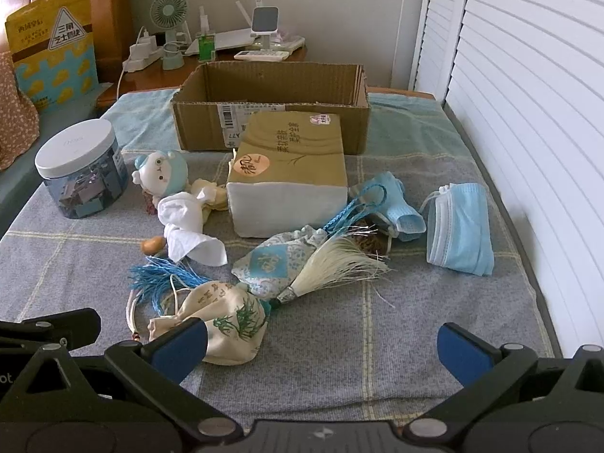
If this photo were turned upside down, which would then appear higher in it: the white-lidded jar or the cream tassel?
the cream tassel

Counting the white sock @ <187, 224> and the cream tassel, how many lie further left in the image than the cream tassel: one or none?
one

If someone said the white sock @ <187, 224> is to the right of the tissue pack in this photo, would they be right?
no

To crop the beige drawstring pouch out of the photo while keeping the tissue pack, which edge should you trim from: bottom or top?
bottom

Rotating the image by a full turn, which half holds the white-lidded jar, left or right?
left

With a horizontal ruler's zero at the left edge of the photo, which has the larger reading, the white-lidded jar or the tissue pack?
the tissue pack

